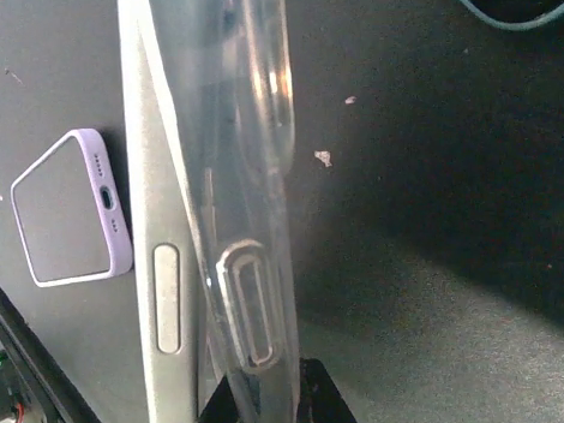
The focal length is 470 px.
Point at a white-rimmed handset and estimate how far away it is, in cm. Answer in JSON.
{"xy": [70, 220], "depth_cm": 25.9}
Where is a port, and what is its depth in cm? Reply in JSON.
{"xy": [108, 201], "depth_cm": 23.0}
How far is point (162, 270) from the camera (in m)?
0.09
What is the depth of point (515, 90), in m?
0.09
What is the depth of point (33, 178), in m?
0.29
